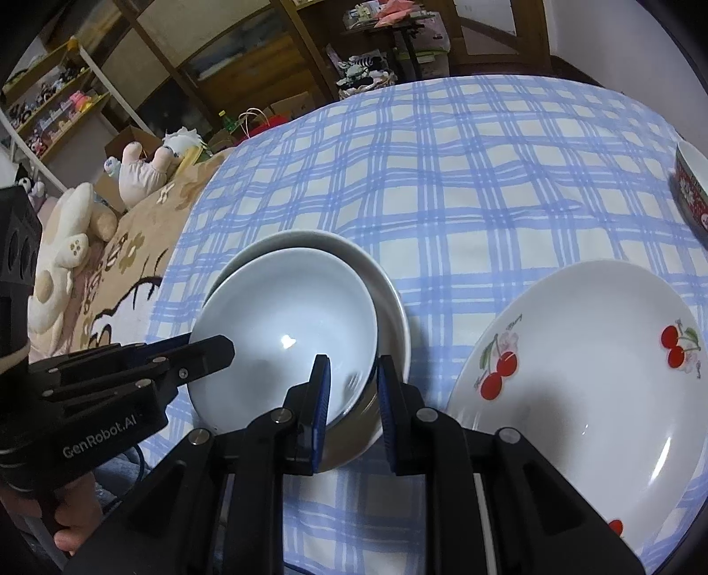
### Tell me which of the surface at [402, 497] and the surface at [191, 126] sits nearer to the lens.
the surface at [402, 497]

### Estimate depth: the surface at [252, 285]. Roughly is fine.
16 cm

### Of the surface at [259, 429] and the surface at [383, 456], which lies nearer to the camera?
the surface at [259, 429]

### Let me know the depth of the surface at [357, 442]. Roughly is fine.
11 cm

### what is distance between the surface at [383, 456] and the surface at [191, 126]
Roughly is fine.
197 cm

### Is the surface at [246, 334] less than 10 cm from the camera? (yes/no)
no

